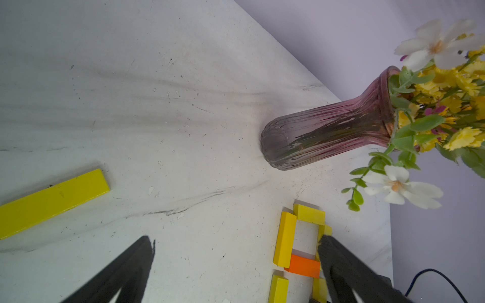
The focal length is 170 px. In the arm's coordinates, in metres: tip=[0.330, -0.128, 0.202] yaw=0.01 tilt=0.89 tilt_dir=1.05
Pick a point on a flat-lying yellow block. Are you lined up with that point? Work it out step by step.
Flat-lying yellow block: pixel (278, 292)
Going straight down, the gripper lands at: (171, 217)
Error right in the image ≈ 0.191 m
Error up in the image ≈ -0.127 m
Image right, in the arm's axes = (cos(yaw), sin(yaw)) = (cos(0.01), sin(0.01)) = (1.000, 0.010)
Image up, in the arm's axes = (-sin(yaw), cos(yaw)) = (-0.010, 1.000)
Move = error right × image right + error up × image up = 0.191 × (1.000, 0.010) + (-0.127) × (-0.010, 1.000) = (0.192, -0.125) m
Goal = tip + move = (0.330, -0.128) + (0.192, -0.125) = (0.522, -0.253) m
Length of the move = √(0.192² + (-0.125)²) = 0.229 m
Lined up (within 0.02 m)? 0.229 ≥ 0.02, so no
